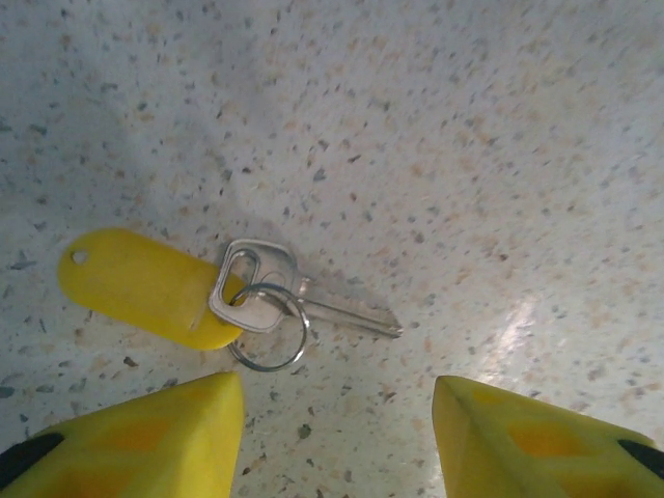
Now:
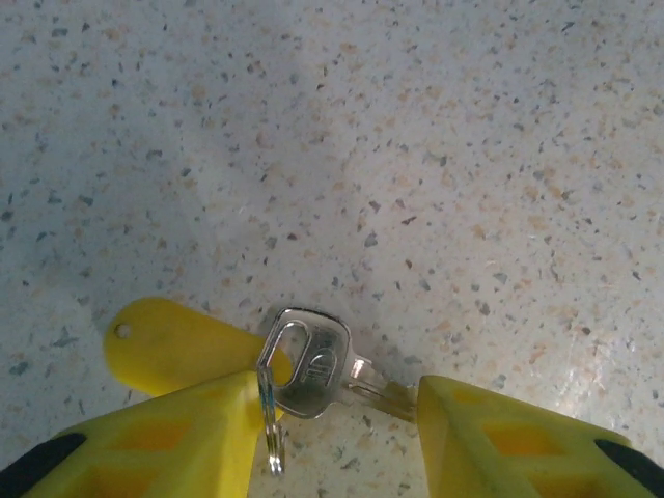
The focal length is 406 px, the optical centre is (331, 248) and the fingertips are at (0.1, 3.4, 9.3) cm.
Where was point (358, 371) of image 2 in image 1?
[306, 289]
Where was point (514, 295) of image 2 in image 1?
[444, 226]
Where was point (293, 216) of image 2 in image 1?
[247, 151]
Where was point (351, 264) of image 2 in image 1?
[301, 196]
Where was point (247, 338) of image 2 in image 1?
[204, 265]
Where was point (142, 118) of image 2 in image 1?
[95, 51]
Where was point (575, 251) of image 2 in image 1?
[497, 190]
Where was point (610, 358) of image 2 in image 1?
[522, 280]
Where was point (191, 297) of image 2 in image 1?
[150, 224]
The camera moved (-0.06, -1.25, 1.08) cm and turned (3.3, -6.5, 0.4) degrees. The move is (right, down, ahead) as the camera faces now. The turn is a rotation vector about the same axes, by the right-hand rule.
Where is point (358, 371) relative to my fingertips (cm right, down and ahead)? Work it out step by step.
Same point in image 1: (306, 289)
Lens distortion: small
With the camera's turn undone = (306, 289) rotated by (-3.3, 6.5, -0.4) degrees = (352, 313)
Shift in y = 313 - 371 = -58 px
Pixels from centre = 313 - 248 = 65 px
Depth = (focal length * move down - pixels from centre * move ahead) / shift = (406 * (-1.25) - 65 * 1.08) / (-58) = (-507.5 - 70.2) / (-58) = -577.7 / (-58) = 10.0 cm
Right of the camera = (x - centre x) * depth / focal length = (358 - 331) * 10.0 / 406 = 0.7 cm
Down from the camera = (y - centre y) * depth / focal length = (371 - 248) * 10.0 / 406 = 3.0 cm
Offset = (right, down, depth) - fingertips = (0.7, 3.0, 10.0) - (0.1, 3.4, 9.3) = (0.6, -0.4, 0.7) cm
If I closed now, would that point be between the fingertips? maybe
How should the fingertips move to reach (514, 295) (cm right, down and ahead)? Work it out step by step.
Same point in image 1: (444, 226)
Lens distortion: small
With the camera's turn undone = (444, 226) rotated by (-3.3, 6.5, -0.4) degrees = (495, 248)
Shift in y = 248 - 295 = -47 px
Pixels from centre = 248 - 248 = 0 px
Depth = (focal length * move down - pixels from centre * move ahead) / shift = (406 * (-1.25) - 0 * 1.08) / (-47) = (-507.5 - 0) / (-47) = -507.5 / (-47) = 10.8 cm
Right of the camera = (x - centre x) * depth / focal length = (514 - 331) * 10.8 / 406 = 4.9 cm
Down from the camera = (y - centre y) * depth / focal length = (295 - 248) * 10.8 / 406 = 1.3 cm
Offset = (right, down, depth) - fingertips = (4.9, 1.3, 10.8) - (0.1, 3.4, 9.3) = (4.8, -2.1, 1.5) cm
If I closed now, would that point be between the fingertips? no
